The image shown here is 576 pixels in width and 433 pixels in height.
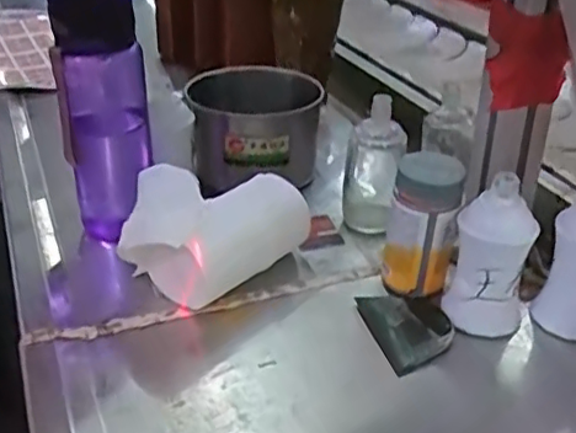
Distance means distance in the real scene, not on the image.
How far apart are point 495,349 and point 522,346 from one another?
0.02m

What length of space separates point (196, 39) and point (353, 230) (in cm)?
49.8

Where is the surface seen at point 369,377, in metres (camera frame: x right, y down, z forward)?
(0.058, 0.113, 0.496)

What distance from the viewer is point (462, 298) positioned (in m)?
0.53

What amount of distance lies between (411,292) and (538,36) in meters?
0.21

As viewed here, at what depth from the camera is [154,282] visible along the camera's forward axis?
1.935ft

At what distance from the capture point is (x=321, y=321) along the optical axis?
54.0 cm

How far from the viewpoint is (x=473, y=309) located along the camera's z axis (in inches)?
20.78

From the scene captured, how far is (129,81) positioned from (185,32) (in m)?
0.48

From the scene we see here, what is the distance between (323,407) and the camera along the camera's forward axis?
0.47 metres

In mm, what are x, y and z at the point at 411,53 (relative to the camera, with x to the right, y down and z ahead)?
(181, -238, 1041)

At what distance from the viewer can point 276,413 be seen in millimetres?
464

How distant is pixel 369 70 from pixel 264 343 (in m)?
0.62

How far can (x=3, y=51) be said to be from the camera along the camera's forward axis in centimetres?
108.3

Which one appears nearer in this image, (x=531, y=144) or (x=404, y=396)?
(x=404, y=396)

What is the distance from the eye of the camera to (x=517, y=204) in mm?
497

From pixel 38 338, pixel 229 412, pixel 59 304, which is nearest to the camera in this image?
pixel 229 412

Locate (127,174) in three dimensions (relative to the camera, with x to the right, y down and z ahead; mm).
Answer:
(-145, -38, 635)

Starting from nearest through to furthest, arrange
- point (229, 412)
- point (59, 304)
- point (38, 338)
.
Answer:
point (229, 412)
point (38, 338)
point (59, 304)

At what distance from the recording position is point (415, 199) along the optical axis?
51.8 cm

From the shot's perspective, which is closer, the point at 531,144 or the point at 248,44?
the point at 531,144

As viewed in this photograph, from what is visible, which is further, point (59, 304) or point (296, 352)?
point (59, 304)
